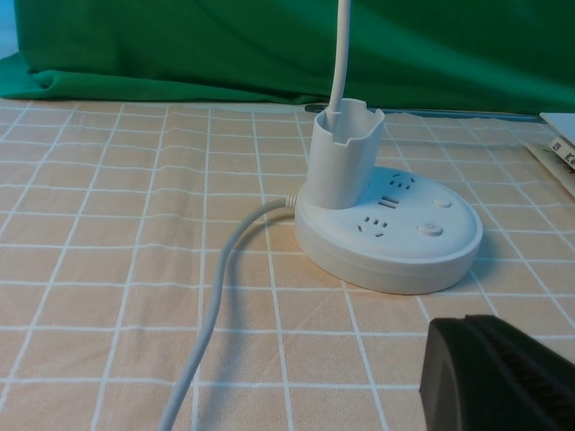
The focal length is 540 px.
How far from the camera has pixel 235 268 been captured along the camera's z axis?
1.235 feet

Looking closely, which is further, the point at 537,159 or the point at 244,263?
the point at 537,159

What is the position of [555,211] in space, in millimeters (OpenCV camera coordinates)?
(229, -3, 478)

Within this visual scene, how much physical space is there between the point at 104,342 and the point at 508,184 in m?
0.385

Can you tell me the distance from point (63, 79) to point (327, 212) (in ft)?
1.164

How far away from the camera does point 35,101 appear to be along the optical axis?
0.570 m

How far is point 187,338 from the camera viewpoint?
1.044 ft

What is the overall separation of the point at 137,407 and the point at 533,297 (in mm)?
271

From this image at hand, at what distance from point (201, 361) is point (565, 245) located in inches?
11.89

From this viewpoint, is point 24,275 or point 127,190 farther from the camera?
point 127,190

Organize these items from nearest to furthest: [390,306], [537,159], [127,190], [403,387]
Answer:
[403,387] < [390,306] < [127,190] < [537,159]

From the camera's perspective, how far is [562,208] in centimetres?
48.5

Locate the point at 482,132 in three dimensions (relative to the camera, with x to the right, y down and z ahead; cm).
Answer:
(21.3, -9.1, 60.8)

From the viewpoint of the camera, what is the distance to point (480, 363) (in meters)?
0.099

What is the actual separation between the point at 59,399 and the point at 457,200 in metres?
0.300

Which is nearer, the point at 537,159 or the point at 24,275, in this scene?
the point at 24,275

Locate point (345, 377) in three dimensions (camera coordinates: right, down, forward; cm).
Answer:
(3.3, 9.2, 30.8)

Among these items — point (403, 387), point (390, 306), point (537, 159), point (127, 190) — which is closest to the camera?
point (403, 387)

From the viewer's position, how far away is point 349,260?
0.359 meters

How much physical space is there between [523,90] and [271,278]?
0.423m

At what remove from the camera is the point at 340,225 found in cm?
37.2

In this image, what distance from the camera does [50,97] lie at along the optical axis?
0.577 meters

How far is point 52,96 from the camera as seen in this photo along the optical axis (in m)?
0.576
